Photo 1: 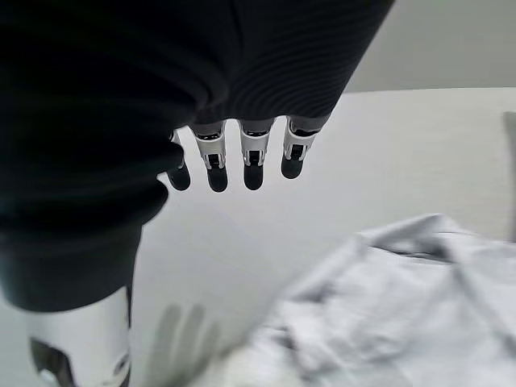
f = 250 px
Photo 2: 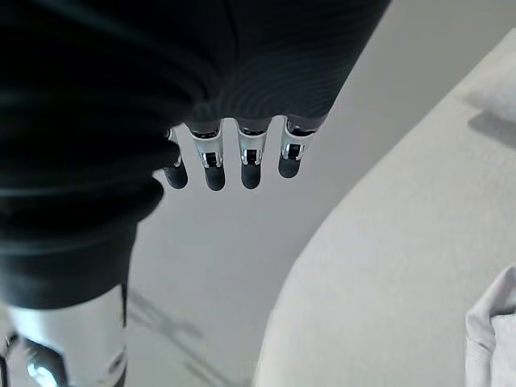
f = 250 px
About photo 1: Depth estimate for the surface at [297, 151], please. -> approx. 14.4 centimetres
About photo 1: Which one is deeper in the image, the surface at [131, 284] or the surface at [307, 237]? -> the surface at [307, 237]
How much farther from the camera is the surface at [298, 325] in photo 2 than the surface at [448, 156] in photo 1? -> 5.2 centimetres
